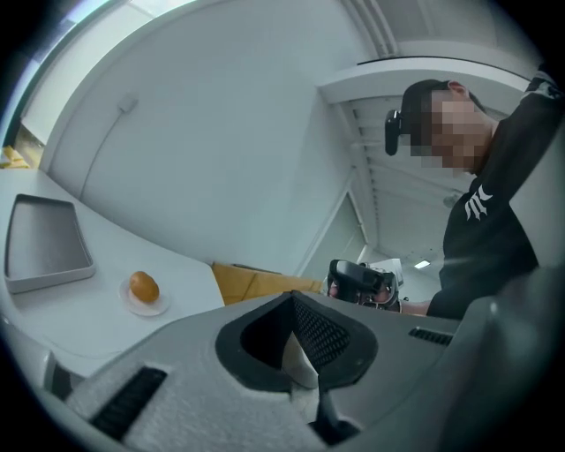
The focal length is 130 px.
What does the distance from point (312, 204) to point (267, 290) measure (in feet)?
3.19

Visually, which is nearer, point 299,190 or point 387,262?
point 387,262

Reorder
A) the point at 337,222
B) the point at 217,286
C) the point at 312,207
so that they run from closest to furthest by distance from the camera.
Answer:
the point at 217,286 < the point at 312,207 < the point at 337,222

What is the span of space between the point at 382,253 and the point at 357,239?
1860mm

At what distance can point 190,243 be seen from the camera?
0.73 metres

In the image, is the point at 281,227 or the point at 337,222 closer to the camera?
the point at 281,227

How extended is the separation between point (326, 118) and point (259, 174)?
2.919 ft

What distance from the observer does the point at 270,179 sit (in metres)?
0.94

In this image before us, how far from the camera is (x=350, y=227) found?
2.54m

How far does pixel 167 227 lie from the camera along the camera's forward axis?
0.61 metres

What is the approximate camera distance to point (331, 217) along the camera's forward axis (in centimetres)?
162.6

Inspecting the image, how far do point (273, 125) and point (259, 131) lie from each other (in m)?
0.12

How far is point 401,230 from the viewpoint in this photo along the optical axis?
2.38 meters

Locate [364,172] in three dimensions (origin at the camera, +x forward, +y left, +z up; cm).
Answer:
(162.5, -111.3, 72.7)

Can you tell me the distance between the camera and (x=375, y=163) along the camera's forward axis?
1.54 meters

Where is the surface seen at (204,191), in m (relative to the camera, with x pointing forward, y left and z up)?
(0.690, 0.461, 0.194)

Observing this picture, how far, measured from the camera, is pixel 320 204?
1.44m

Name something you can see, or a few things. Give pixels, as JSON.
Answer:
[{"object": "food", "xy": [144, 285]}]
